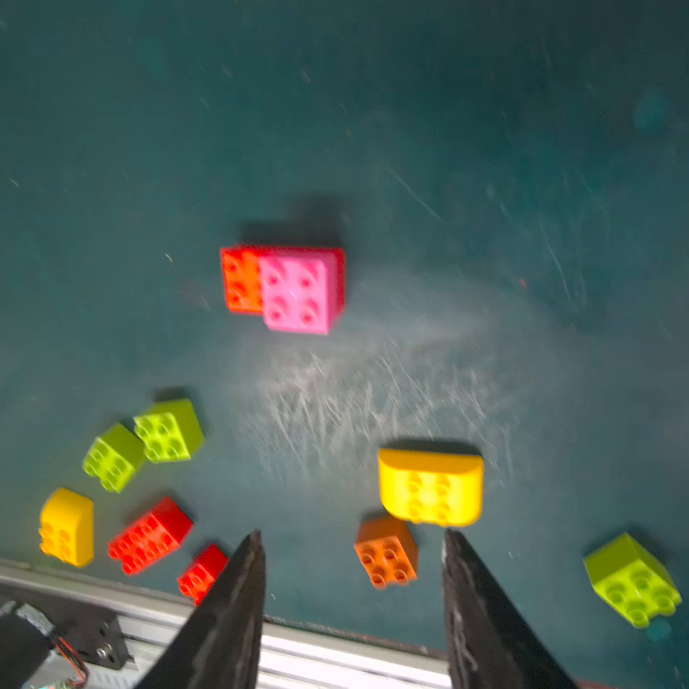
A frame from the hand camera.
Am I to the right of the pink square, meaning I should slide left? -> Yes
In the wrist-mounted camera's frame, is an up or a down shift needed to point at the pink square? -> Up
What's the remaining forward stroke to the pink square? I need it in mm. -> 113 mm
